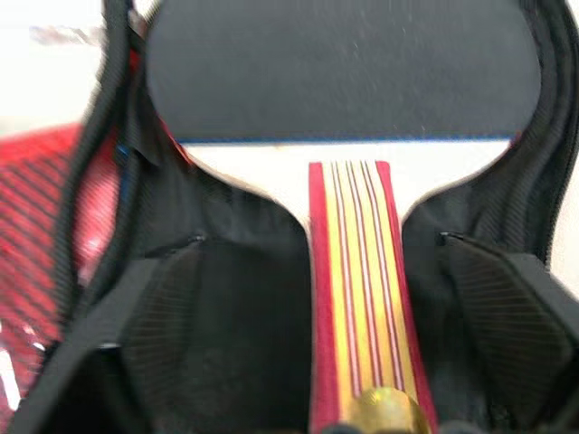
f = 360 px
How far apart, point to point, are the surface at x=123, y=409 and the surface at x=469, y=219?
About 0.109 metres.
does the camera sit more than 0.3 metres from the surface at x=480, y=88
No.
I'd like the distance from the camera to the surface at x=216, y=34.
About 0.141 metres.
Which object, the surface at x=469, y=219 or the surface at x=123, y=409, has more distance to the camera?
The surface at x=469, y=219.
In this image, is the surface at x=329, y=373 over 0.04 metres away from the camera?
Yes.
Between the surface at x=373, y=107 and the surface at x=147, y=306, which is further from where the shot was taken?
The surface at x=373, y=107.
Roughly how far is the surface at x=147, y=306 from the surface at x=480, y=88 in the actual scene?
About 0.141 metres.
